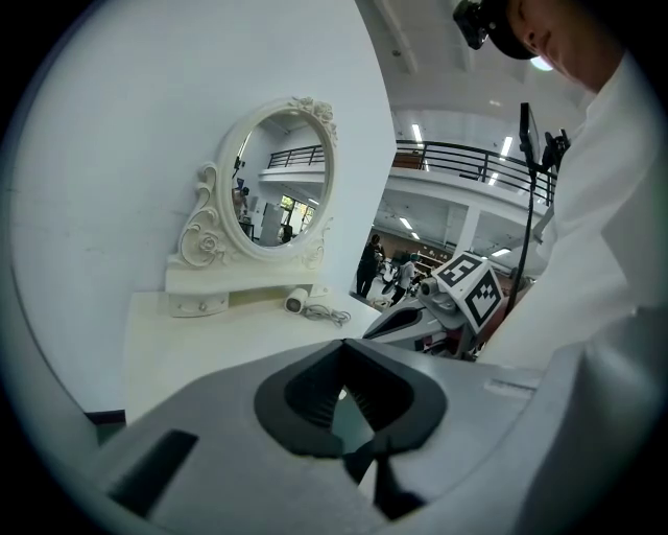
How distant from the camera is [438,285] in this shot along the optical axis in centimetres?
19.6

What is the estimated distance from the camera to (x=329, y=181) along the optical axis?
0.747m

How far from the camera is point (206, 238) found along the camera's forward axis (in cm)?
40.4

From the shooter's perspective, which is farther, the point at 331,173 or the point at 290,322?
the point at 331,173

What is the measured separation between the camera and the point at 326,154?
2.238 ft

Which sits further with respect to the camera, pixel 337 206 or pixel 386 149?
pixel 386 149

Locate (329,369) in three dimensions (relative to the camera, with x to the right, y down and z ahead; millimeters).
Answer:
(-5, 65, 89)

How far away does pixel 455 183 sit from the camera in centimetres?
223.0

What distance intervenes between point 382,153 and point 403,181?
214.6 cm

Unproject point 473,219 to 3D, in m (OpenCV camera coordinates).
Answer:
(2.414, -0.825, 2.214)

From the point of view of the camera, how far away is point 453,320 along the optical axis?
160 mm

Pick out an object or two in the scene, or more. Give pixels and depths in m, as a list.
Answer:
- hair dryer (297, 304): 0.573 m

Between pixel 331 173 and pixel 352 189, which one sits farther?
pixel 352 189

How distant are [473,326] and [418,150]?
13.237 feet

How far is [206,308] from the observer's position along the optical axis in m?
0.373

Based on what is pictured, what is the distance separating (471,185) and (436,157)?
1.073m

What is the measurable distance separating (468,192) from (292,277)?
324.3 centimetres

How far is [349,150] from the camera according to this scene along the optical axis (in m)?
0.759
